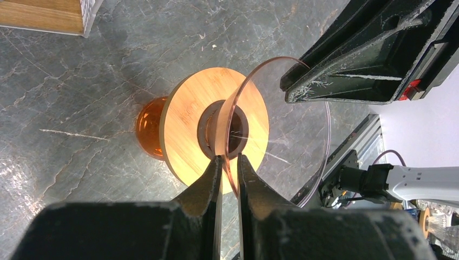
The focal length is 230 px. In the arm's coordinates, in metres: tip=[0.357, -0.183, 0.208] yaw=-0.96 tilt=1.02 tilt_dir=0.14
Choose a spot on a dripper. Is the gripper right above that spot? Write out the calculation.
Dripper: at (186, 119)
Going straight down, the gripper lands at: (187, 151)
Offset right in the picture ~ -0.001 m
Offset up in the picture ~ 0.026 m
Picture right, in the arm's axes = (cos(yaw), sin(yaw)) = (cos(-0.96), sin(-0.96)) = (0.574, -0.819)
Picture up, in the arm's axes = (-sin(yaw), cos(yaw)) = (0.819, 0.574)
Move = offset right * picture right + offset up * picture up = -0.001 * (0.574, -0.819) + 0.026 * (0.819, 0.574) = (0.021, 0.016) m
New position = tip + move = (0.357, -0.183) + (0.021, 0.016) = (0.378, -0.167) m
Distance to move = sqrt(0.021**2 + 0.016**2) = 0.026 m
Lined up (within 0.02 m)? 0.026 >= 0.02, so no
